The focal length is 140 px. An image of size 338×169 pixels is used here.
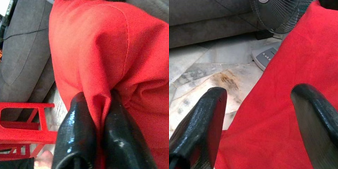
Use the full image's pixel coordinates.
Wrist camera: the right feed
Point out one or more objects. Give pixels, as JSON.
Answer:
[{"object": "red pillow", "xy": [291, 106]}]

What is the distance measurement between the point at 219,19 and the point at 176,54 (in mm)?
336

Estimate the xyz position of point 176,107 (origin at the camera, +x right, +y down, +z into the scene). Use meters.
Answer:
(-0.338, 0.103, 0.619)

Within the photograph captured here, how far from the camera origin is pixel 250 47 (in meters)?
0.906

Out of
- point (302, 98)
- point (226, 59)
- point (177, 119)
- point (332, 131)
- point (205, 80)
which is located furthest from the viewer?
point (226, 59)

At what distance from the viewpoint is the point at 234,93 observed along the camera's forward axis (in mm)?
680

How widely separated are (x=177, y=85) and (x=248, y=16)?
526mm

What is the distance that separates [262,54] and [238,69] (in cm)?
15.6

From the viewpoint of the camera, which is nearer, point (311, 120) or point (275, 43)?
point (311, 120)

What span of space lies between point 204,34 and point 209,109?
31.44 inches

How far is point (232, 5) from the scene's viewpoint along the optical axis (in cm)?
69.0

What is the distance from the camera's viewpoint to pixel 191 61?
0.805 meters

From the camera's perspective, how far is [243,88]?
70.2 cm

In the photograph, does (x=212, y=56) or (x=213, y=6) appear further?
(x=212, y=56)

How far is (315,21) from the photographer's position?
268 millimetres

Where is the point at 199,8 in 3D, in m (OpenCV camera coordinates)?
(-0.245, -0.341, 0.637)

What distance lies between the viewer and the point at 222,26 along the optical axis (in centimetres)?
77.0

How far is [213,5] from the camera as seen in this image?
64.9 centimetres
